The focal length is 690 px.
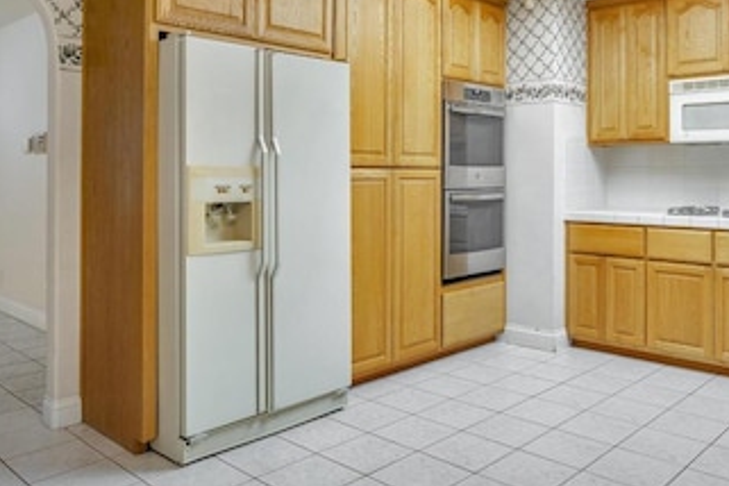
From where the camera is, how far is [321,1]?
3388 millimetres

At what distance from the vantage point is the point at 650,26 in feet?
13.8

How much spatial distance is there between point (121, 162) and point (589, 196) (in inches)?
121

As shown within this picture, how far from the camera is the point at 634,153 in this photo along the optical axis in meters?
4.67

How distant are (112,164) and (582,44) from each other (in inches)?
122

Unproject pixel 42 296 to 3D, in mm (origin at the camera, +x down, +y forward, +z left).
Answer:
(365, 5398, 2382)

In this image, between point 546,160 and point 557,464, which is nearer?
point 557,464

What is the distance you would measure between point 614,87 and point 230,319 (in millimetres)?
2970

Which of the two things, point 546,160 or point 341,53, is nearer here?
point 341,53

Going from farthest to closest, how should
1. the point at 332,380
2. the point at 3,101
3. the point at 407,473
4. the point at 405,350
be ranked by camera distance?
the point at 3,101
the point at 405,350
the point at 332,380
the point at 407,473

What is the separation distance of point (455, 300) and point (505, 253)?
60 centimetres

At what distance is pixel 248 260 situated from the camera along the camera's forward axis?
3.03 m

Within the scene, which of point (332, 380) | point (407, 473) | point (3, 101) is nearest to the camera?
point (407, 473)

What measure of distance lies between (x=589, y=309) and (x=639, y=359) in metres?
0.42

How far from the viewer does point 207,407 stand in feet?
9.64

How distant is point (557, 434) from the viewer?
314 cm

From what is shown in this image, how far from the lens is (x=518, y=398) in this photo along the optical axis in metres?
3.63

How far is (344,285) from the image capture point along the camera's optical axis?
11.3 feet

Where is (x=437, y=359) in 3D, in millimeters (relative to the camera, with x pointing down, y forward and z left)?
(700, 4328, -461)

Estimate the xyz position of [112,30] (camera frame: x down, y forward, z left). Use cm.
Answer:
(-95, 302, 111)

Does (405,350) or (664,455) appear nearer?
(664,455)

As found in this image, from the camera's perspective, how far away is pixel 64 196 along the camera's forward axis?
131 inches

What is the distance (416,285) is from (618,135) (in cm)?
173
